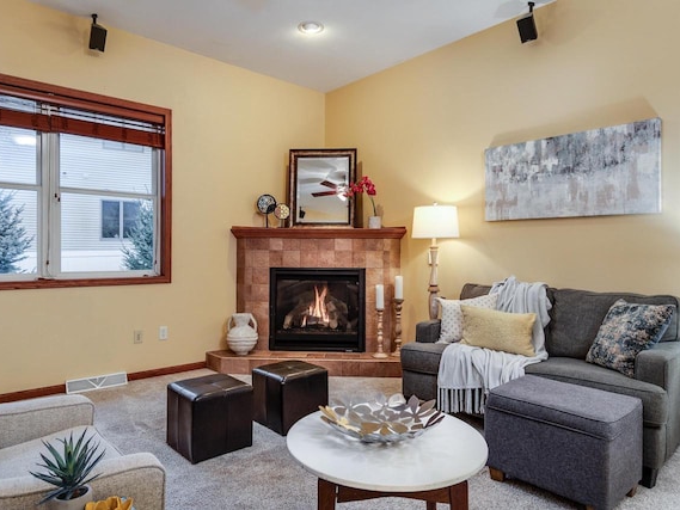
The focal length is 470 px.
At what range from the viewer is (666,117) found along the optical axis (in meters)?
2.98

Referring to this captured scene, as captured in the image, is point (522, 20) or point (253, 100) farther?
point (253, 100)

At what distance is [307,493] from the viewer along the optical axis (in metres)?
2.14

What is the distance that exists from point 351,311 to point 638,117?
2738mm

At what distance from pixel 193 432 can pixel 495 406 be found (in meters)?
1.53

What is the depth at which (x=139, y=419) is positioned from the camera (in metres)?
3.04

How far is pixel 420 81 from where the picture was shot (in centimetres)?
442

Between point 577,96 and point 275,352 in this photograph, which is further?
point 275,352

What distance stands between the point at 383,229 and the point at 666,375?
8.39 feet

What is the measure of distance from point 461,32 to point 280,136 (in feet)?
6.66

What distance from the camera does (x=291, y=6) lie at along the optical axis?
3505mm

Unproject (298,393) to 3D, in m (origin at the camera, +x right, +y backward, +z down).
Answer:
(-0.26, -2.91, 0.86)

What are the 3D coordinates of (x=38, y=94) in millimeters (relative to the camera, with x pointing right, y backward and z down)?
(-2252, -3464, -1197)

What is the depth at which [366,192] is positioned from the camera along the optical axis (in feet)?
15.7

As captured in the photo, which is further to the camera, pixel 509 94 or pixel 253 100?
pixel 253 100

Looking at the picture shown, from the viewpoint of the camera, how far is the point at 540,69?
11.7 feet

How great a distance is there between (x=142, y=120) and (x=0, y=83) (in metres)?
1.03

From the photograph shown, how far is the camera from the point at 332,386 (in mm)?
3826

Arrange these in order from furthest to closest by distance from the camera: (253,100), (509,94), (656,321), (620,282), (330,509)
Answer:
(253,100) > (509,94) > (620,282) > (656,321) > (330,509)

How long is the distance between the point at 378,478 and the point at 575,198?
8.79 feet

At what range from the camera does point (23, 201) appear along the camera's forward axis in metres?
3.48

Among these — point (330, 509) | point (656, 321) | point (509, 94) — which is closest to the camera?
point (330, 509)

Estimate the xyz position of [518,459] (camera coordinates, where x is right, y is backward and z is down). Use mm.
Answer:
(826, -2213, 949)
